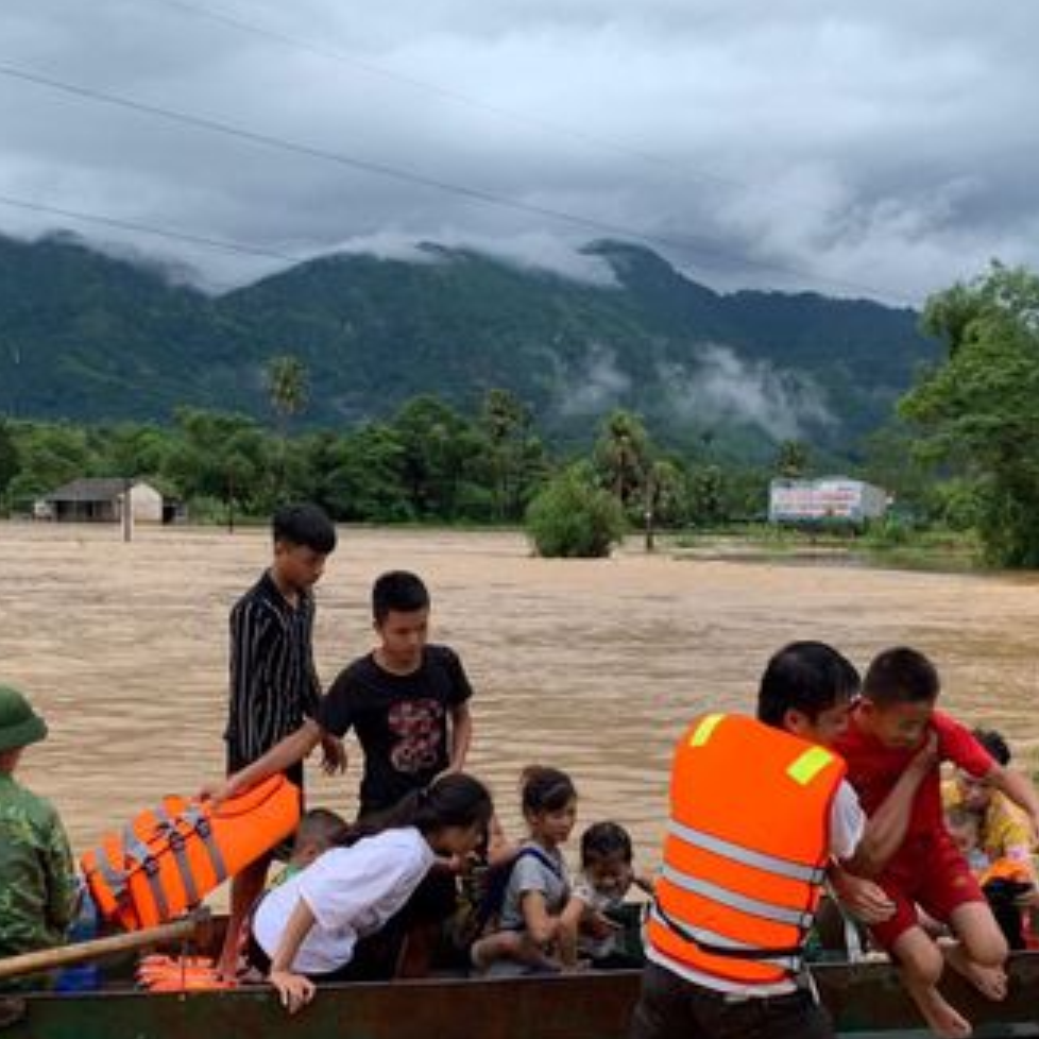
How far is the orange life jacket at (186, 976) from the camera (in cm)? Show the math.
Edge pixels: (137, 981), (235, 981)
True size: about 38.1 cm
Size in pixels = 235 - 137 = 98 px
Focal length: about 1480 px
Depth = focal length * true size / size in pixels = 1480 * 38.1 / 98 = 575.4 cm
